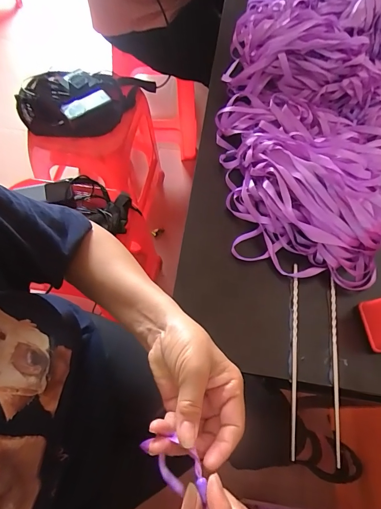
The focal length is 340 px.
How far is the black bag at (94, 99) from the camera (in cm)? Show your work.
Opposite edges: (18, 92), (156, 92)
Physical size ≈ 39.6 cm
Size in the image = 156 − 18 = 138 px
Distance from the camera = focal length × physical size ÷ size in the image = 340 × 39.6 ÷ 138 = 97.6 cm
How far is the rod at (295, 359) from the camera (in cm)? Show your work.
Opposite edges: (295, 277), (293, 462)
Physical size ≈ 21.8 cm
Size in the image = √((295 − 293)² + (462 − 277)²) = 185 px
Distance from the camera = focal length × physical size ÷ size in the image = 340 × 21.8 ÷ 185 = 40.1 cm
